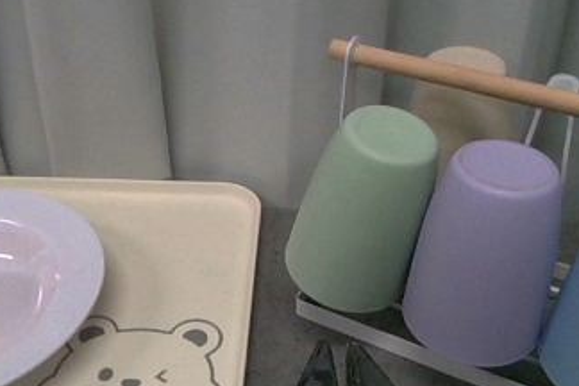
1. Estimate the green mug at (358, 222)'s real width, not how big it looks in the image. Answer in inches. Leave out the unit.
2.6
2. what's the real distance the tray at (179, 240) to the green mug at (358, 222)
Answer in inches. Leave out the unit.
8.6
3. Give the true size of the green mug at (358, 222) along its longest axis. Answer in inches. Leave out the unit.
4.8
4. At what distance from the camera does the green mug at (358, 222) appear in inches? Leave out the unit.
15.2
5. Compute the depth of the tray at (179, 240) in camera coordinates. Answer in inches. Leave out the unit.
22.4
